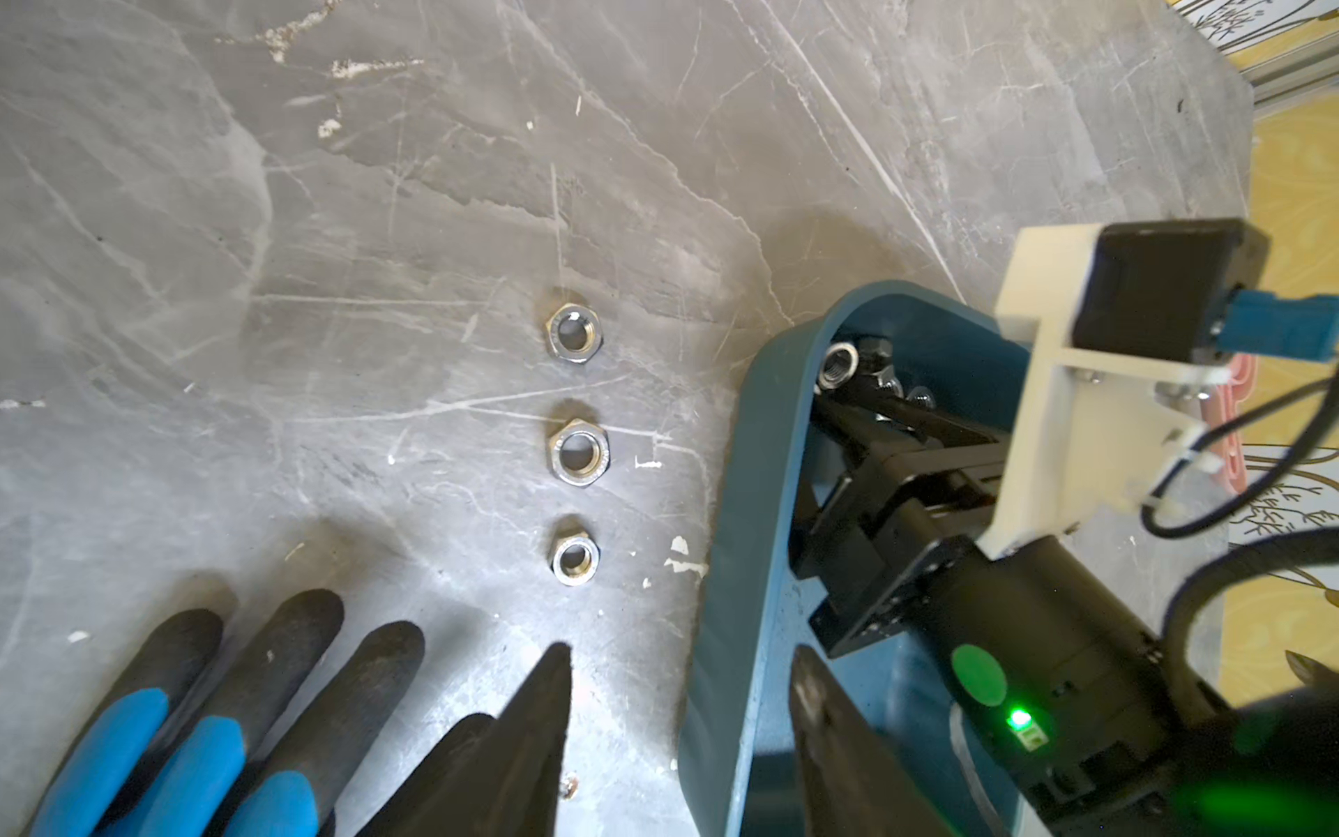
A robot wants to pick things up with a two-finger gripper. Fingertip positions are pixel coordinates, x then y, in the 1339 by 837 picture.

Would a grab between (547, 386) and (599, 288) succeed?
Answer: Yes

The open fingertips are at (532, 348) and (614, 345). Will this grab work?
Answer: Yes

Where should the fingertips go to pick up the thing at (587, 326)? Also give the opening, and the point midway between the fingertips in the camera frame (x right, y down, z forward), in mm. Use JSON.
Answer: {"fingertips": [[544, 285], [600, 387]], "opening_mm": 45, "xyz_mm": [-41, -26, 193]}

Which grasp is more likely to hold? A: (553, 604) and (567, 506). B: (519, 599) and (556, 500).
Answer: A

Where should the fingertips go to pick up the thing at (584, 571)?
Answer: [[568, 605], [582, 505]]

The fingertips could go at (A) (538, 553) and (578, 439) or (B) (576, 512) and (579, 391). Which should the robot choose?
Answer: B

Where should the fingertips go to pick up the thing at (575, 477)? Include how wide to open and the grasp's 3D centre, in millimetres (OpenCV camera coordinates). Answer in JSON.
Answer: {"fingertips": [[552, 507], [598, 399]], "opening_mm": 46, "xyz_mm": [-40, 18, 193]}

